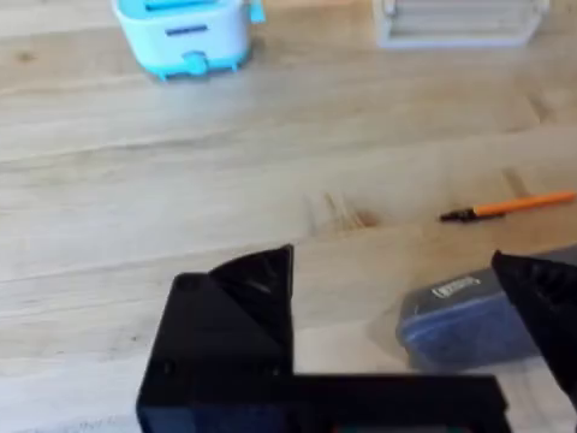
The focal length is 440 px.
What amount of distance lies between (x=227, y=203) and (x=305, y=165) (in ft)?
0.309

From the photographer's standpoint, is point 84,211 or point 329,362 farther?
point 84,211

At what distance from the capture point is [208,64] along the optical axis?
53.1 cm

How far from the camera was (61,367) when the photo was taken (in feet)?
1.308

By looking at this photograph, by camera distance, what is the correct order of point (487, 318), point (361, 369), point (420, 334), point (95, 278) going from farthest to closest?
point (95, 278)
point (361, 369)
point (420, 334)
point (487, 318)

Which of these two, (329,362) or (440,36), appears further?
(440,36)

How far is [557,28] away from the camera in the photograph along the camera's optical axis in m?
0.550

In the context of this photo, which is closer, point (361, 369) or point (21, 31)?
point (361, 369)

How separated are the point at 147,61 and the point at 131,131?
88mm

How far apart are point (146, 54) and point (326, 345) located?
0.385 metres

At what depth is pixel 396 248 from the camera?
43.3 centimetres

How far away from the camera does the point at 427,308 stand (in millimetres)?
367

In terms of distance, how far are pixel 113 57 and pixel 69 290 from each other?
31.0 cm

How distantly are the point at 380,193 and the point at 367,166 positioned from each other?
3.4 cm

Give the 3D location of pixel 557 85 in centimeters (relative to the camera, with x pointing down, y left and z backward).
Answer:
(-15.3, -31.6, -51.0)

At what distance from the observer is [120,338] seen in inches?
16.05

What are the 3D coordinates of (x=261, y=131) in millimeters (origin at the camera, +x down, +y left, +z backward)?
(-96, 31, -498)

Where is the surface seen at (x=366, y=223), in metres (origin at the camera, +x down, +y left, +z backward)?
(0.007, -0.079, -0.445)

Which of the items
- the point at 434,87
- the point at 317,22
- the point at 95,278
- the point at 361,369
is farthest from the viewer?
the point at 317,22

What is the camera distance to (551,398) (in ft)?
1.231

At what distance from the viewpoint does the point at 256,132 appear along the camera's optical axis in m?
0.498

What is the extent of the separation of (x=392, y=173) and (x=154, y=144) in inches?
10.57

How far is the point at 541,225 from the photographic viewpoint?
438 mm
